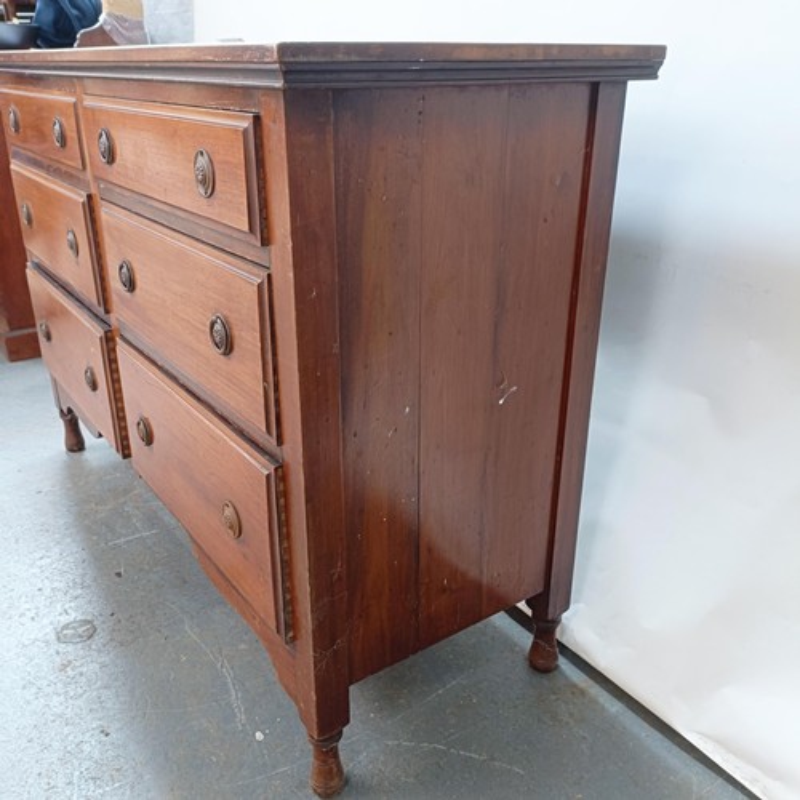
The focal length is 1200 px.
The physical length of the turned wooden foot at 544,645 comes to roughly 0.07 metres.
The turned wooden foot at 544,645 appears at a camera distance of 1.72 metres.
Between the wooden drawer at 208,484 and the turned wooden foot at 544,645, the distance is 0.55 metres.
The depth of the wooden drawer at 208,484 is 1.52 metres.
